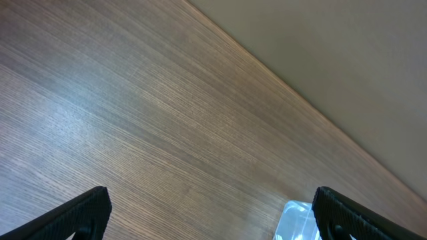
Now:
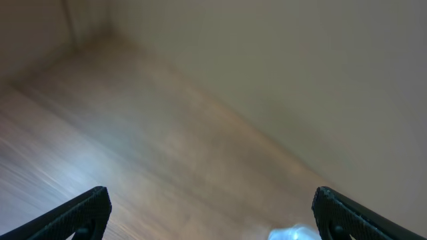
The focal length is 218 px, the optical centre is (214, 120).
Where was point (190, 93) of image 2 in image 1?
[188, 18]
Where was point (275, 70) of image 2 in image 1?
out of view
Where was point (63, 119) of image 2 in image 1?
out of view
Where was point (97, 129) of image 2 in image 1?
[49, 71]
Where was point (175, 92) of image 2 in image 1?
[166, 15]
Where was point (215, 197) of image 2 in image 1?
[221, 164]
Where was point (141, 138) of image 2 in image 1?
[118, 85]
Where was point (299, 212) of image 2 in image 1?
[320, 177]
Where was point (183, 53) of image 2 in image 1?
out of view
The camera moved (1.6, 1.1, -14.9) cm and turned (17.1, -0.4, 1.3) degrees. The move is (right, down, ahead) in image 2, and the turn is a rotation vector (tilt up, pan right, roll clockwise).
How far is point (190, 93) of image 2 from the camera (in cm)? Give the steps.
In image 1: (188, 18)
Lens distortion: small
Corrected for the turn = (188, 18) rotated by (-17.1, 0.4, -1.3) degrees = (190, 90)
Parallax in y = 90 - 93 = -3 px, too small to triangulate
Depth ≈ 59.2 cm
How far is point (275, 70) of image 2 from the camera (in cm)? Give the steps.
In image 1: out of view, so can't triangulate
Depth ≈ 43.9 cm
